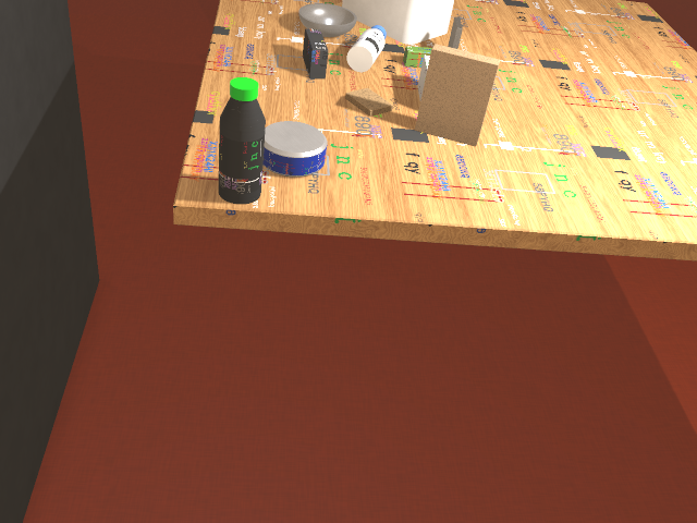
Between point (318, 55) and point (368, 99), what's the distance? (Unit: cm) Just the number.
10.8
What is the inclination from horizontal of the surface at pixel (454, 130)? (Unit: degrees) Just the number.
90
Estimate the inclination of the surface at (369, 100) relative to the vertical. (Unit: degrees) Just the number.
89
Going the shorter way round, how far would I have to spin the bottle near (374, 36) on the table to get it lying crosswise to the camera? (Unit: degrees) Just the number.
74
